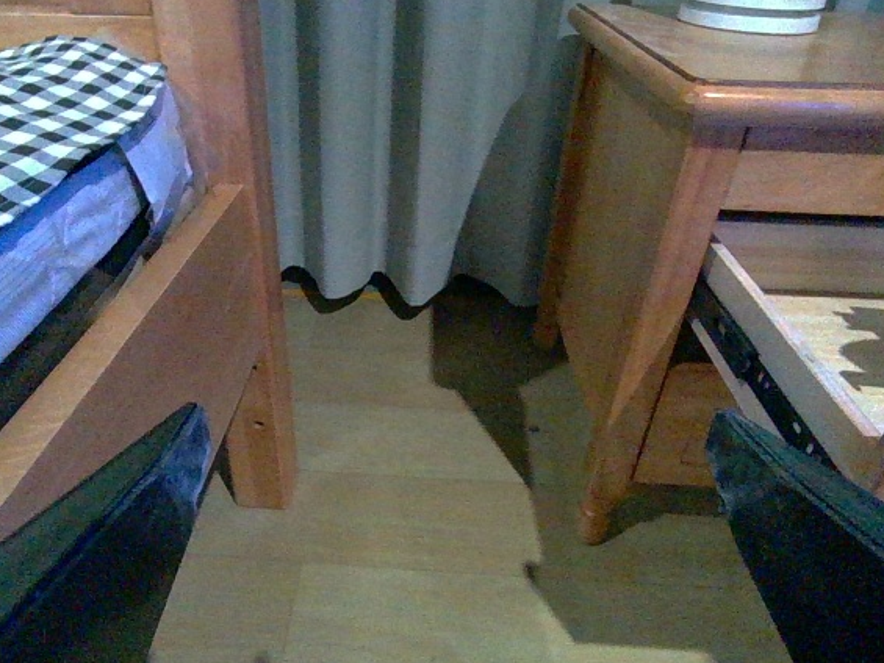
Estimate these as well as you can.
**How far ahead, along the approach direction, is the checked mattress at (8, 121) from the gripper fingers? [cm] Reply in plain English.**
That'd be 22.5 cm.

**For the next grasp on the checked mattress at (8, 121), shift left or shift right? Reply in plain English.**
I'm going with left.

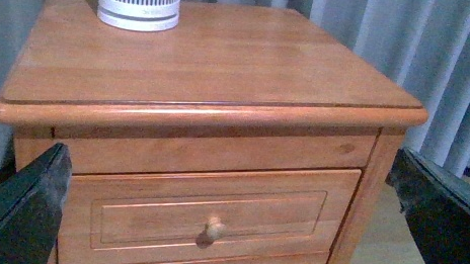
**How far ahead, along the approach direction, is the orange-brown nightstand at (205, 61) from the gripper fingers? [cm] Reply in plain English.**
That'd be 37.5 cm.

